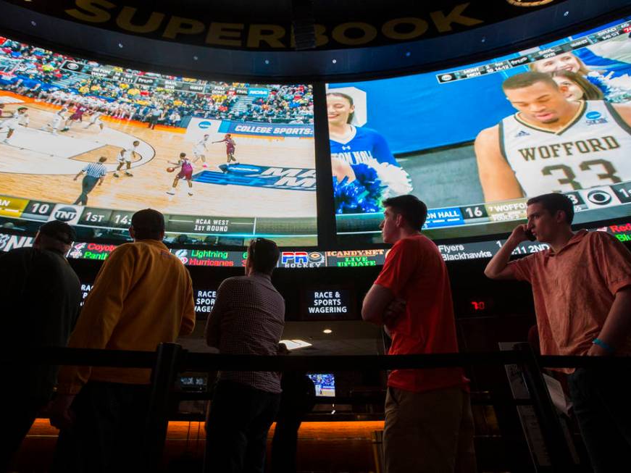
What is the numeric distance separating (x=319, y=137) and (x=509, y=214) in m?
2.95

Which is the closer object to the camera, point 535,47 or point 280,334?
point 280,334

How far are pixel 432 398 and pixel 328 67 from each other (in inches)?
297

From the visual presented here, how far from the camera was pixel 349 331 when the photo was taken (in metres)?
6.52

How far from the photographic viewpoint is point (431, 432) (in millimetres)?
1144

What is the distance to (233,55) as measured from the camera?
7434 mm

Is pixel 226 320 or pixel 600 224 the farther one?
pixel 600 224

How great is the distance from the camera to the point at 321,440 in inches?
123

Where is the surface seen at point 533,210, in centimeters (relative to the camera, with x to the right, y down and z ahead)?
(99, -12, 189)

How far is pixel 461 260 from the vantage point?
4.75 m

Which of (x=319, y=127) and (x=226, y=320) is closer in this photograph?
(x=226, y=320)

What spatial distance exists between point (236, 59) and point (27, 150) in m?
3.90

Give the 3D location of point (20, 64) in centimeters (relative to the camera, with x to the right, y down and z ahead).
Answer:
(-467, -272, 631)

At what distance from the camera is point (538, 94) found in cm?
613

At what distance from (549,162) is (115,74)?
692 cm

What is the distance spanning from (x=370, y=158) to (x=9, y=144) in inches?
192

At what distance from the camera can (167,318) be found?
166cm

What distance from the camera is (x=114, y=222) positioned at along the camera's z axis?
4.91 m

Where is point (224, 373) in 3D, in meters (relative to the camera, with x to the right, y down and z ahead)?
(-0.34, 0.51, 1.51)

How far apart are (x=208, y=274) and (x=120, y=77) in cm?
444

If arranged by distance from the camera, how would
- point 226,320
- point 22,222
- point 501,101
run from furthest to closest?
point 501,101 > point 22,222 > point 226,320

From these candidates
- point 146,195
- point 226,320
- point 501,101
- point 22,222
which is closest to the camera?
point 226,320

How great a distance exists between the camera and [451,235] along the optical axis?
508cm
